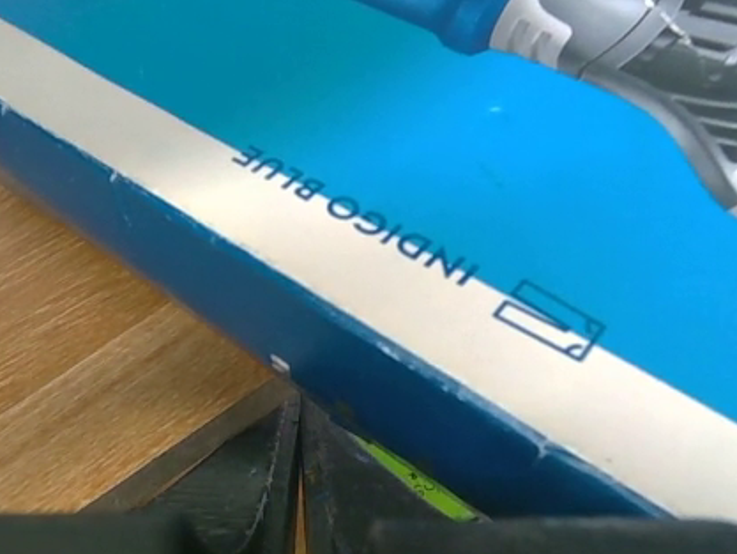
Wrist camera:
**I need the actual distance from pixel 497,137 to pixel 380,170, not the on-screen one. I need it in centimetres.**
1.8 cm.

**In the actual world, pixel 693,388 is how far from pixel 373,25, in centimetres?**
7.3 cm.

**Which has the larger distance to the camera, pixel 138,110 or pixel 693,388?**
Pixel 138,110.

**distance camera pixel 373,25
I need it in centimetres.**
11.5 cm.

